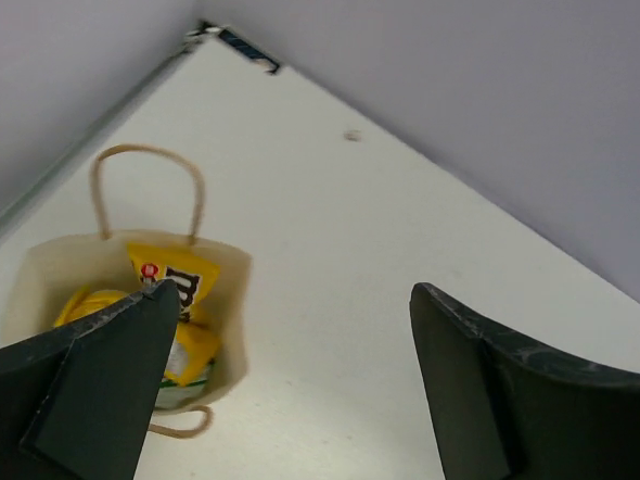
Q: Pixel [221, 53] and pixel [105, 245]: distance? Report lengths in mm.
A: About 351 mm.
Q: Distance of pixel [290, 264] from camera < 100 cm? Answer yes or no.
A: Yes.
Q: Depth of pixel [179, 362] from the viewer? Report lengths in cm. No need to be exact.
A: About 43 cm.
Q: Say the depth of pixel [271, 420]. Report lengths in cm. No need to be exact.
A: About 46 cm.
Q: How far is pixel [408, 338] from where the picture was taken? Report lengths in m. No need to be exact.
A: About 0.57 m.
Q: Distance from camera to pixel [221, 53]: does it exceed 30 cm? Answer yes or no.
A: Yes.
